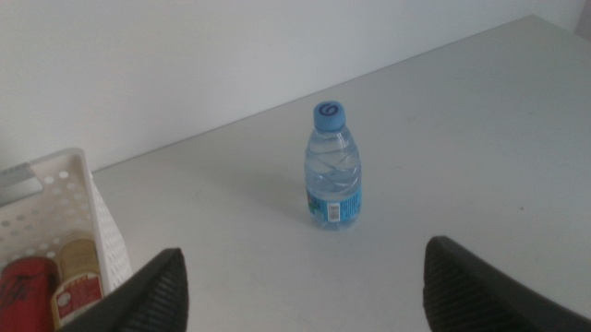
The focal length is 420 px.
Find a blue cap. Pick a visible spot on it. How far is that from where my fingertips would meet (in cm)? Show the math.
Where the fingertips would meet: at (309, 274), depth ~ 11.9 cm
Blue cap: at (329, 110), depth ~ 42.1 cm
Forward = object depth - fingertip depth = 42.1 - 11.9 = 30.2 cm
Right of the fingertips ~ 3.0 cm
Down from the fingertips ~ -8.7 cm
Distance = sqrt(forward**2 + right**2 + down**2) = sqrt(30.2**2 + 3.0**2 + (-8.7)**2) = 31.6 cm
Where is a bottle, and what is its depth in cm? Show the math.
Pixel: (333, 161)
Opposite edges: (305, 165), (360, 165)
Apparent span = 360 - 305 = 55 px
Real span ~ 6.2 cm
Distance from the camera = focal length * real span / apparent span = 420 * 6.2 / 55 = 47.3 cm
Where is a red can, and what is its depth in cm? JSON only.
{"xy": [30, 280], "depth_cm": 41.7}
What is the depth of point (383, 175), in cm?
57.3
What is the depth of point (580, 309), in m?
0.415
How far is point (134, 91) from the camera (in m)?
0.583
